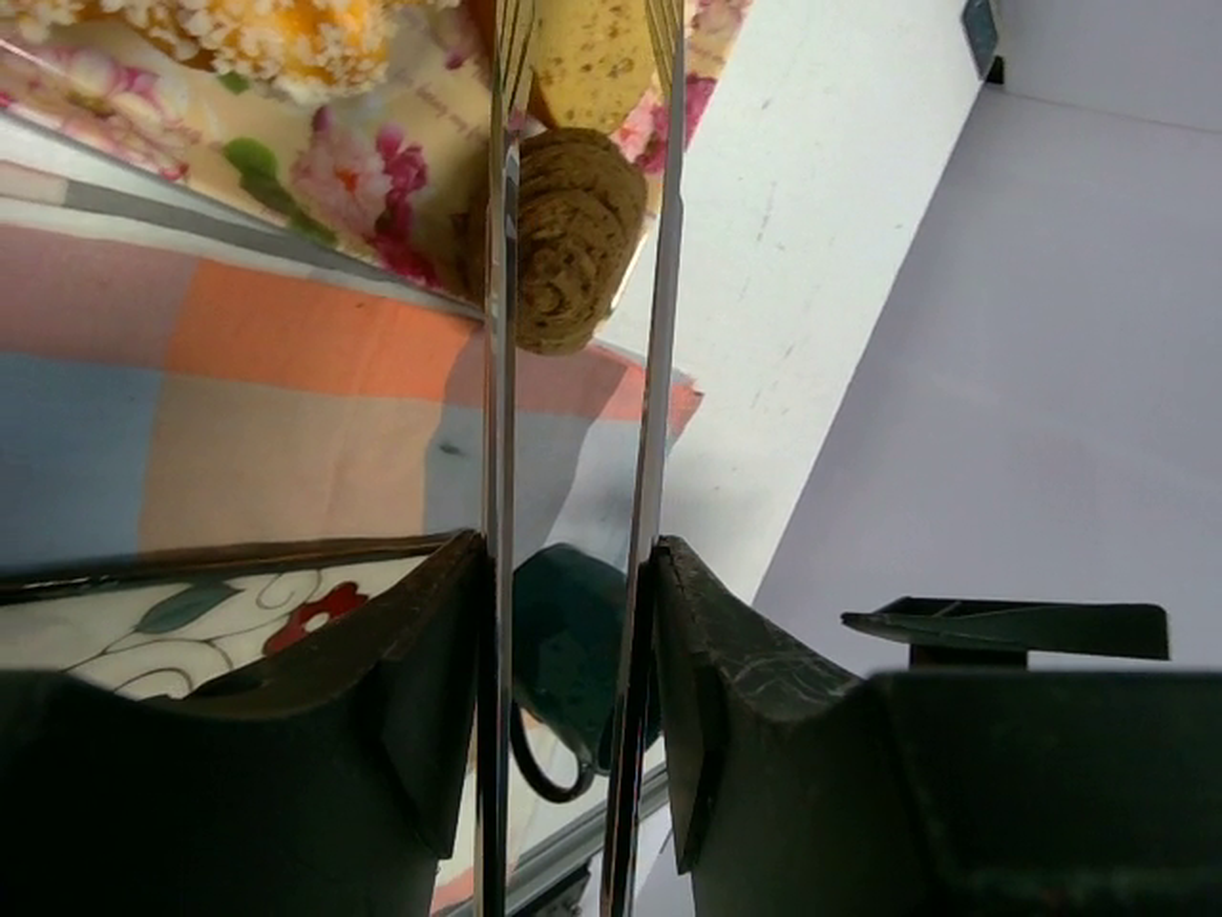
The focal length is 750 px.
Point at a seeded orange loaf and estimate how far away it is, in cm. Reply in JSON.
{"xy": [316, 48], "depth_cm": 12.0}
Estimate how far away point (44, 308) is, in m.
0.17
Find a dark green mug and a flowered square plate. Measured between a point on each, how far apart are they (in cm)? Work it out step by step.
Dark green mug: at (569, 597), depth ~ 36.6 cm
Flowered square plate: at (371, 172), depth ~ 22.2 cm
Offset across the image ~ 16.0 cm
Depth offset = 36.6 - 22.2 = 14.4 cm
Distance = sqrt(offset across the image**2 + depth offset**2) = sqrt(16.0**2 + 14.4**2) = 21.5 cm
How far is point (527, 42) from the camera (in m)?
0.21
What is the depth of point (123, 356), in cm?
18.8
